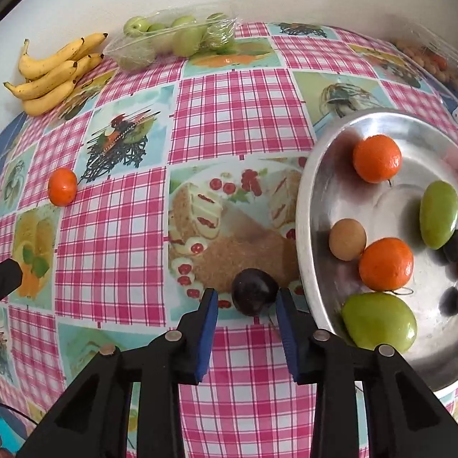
Q: Which side of the green mango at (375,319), right or left in the camera view, faces away from the dark plum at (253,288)?
A: right
Q: Which of the green mango or the dark plum could be slid left, as the camera sees it, without getting any closer to the other?
A: the dark plum
